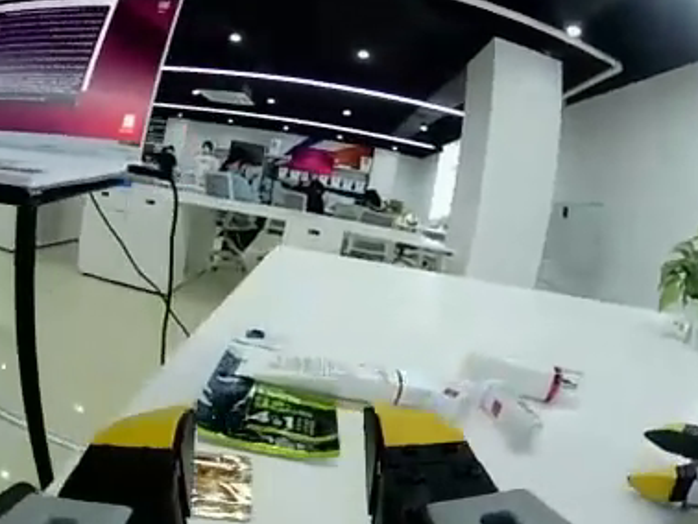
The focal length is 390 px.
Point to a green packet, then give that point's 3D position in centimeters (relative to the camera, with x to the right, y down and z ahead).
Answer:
(270, 414), at (-6.1, 12.7, 30.2)

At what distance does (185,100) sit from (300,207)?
2246 mm

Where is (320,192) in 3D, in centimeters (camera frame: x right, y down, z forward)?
(-33.7, -82.9, 462.6)

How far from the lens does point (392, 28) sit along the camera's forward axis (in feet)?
10.899

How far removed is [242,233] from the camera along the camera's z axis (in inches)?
156.04

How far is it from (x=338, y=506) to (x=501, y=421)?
0.202 m

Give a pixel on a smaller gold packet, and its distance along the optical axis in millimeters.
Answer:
(220,484), 207 millimeters

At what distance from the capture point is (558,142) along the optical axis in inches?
109.95

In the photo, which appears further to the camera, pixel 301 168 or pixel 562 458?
pixel 301 168

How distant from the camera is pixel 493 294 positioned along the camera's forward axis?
1127 mm

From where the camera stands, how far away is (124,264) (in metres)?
2.509

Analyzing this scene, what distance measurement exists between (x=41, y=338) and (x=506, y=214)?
317.7 cm

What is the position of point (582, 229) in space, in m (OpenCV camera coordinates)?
(2.170, -0.240, 3.108)

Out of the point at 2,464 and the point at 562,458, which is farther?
the point at 2,464

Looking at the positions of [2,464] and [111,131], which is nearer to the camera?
[111,131]

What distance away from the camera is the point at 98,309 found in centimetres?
203.5

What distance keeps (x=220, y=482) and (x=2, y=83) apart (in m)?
0.530

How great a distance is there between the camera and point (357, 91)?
15.431ft

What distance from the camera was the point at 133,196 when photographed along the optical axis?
2.424 metres
